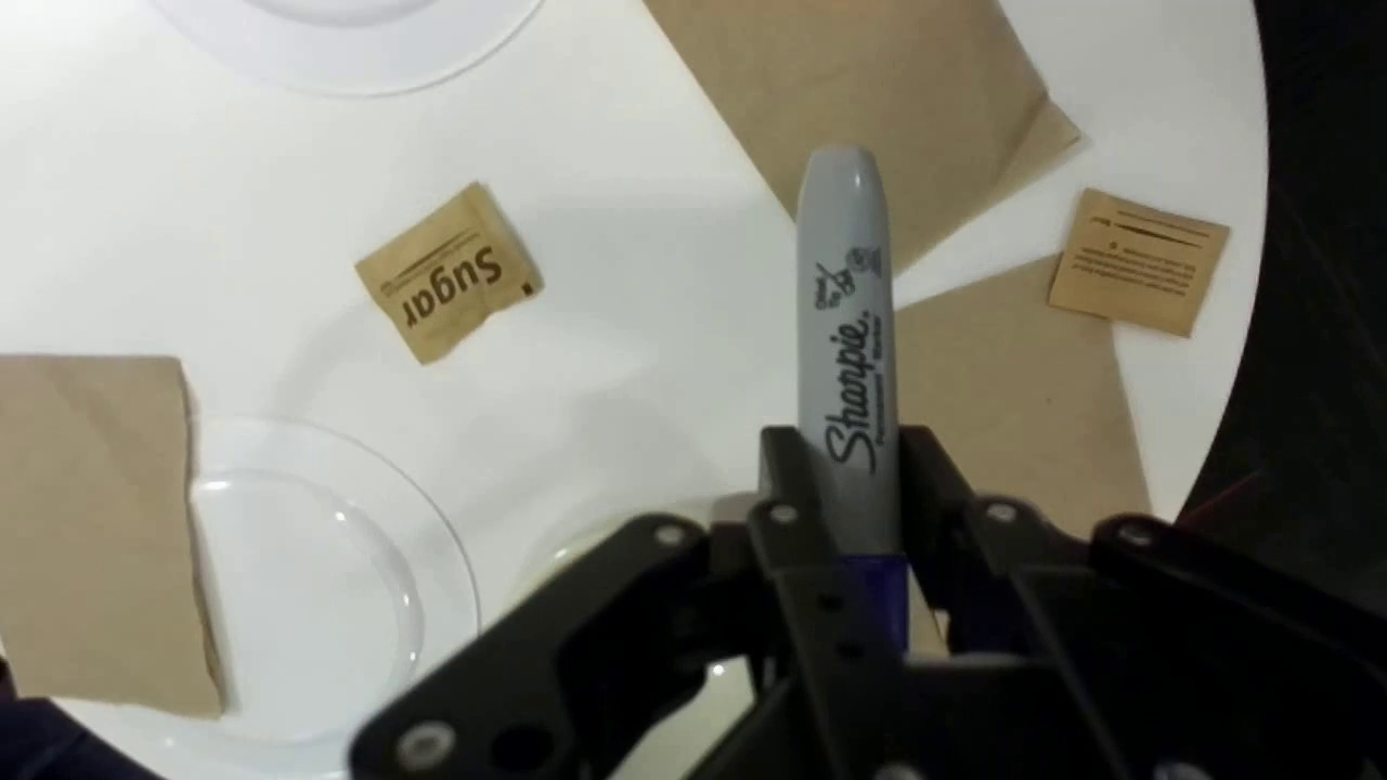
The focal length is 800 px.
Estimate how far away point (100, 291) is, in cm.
32.3
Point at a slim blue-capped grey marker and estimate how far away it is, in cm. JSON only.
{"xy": [850, 424], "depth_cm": 16.8}
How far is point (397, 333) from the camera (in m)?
0.330
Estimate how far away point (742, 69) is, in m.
0.303
